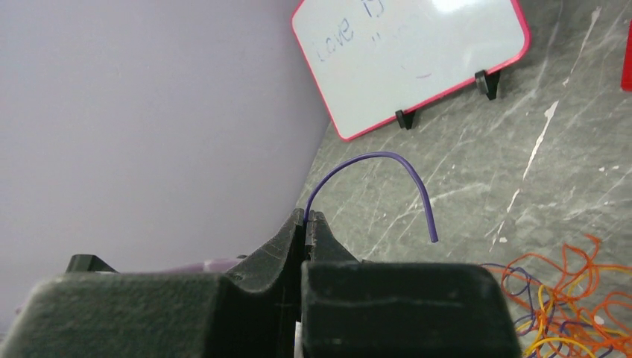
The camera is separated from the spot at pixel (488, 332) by 3.0 cm.
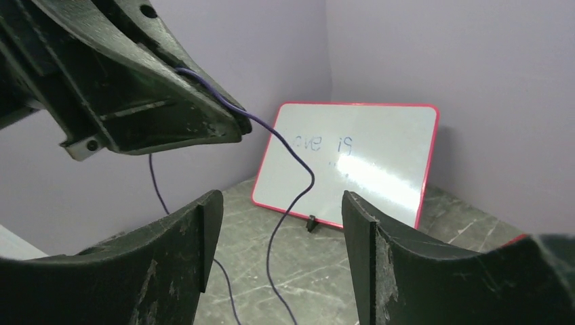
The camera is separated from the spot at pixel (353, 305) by 52.3 cm.
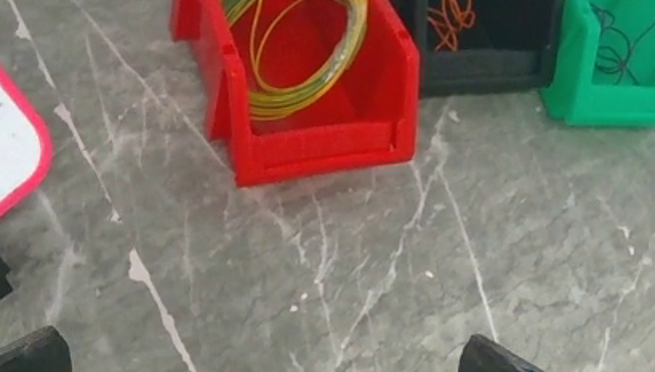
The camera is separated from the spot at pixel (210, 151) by 44.8 cm.
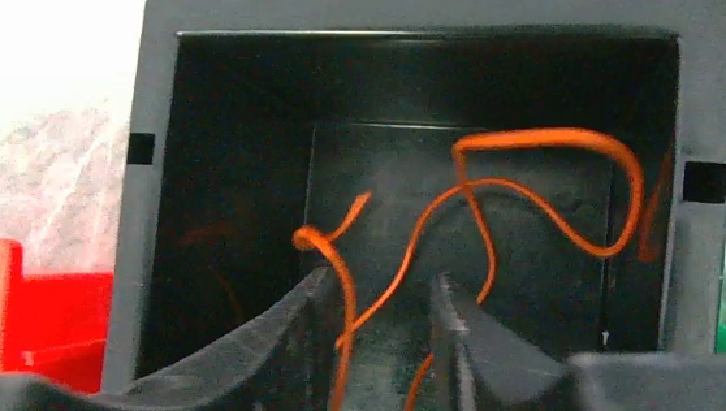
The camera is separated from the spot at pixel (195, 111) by 13.2 cm.
